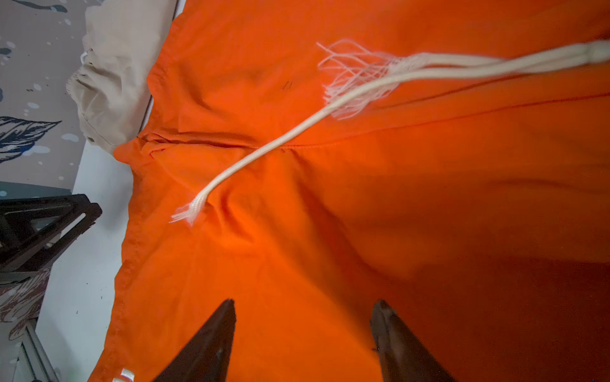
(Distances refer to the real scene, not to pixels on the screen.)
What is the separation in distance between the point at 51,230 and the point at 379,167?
0.321 m

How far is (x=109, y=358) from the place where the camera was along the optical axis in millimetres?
252

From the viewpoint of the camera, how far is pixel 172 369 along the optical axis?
60 millimetres

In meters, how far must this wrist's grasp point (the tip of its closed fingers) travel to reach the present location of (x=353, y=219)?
0.056

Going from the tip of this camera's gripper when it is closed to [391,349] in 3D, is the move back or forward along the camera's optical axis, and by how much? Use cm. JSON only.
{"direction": "back", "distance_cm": 2.0}

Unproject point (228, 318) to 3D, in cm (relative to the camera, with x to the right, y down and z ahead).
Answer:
(-3.0, 4.9, 8.6)

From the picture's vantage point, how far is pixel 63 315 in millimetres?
370

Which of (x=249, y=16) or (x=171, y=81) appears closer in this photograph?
(x=249, y=16)

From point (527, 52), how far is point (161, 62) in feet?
1.247

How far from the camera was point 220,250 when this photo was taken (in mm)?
187

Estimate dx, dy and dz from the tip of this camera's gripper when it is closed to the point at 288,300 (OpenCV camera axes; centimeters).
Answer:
(-0.9, 2.1, 5.0)

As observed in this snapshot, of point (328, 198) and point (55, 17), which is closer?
point (328, 198)

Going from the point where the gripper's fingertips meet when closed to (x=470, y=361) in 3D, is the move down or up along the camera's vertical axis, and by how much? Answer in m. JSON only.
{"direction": "down", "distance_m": 0.021}

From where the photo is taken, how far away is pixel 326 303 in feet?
0.417

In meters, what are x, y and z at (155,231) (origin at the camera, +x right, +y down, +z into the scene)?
(-0.174, 0.048, 0.251)

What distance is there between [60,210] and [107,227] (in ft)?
0.416

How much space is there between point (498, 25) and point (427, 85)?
0.037m

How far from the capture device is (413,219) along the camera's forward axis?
113mm

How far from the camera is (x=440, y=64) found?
11.2 cm

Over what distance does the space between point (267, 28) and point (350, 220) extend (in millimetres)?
195

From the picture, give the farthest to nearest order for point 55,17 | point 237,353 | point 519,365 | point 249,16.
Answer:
point 55,17
point 249,16
point 237,353
point 519,365

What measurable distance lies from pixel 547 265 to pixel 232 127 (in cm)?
21.7

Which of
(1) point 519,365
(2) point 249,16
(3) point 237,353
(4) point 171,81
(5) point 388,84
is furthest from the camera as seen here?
(4) point 171,81

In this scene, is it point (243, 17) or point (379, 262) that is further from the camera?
point (243, 17)

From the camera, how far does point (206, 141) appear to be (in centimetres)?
20.1

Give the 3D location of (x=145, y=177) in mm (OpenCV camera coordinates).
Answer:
(-206, -13, 278)

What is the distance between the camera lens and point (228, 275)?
17.8 cm
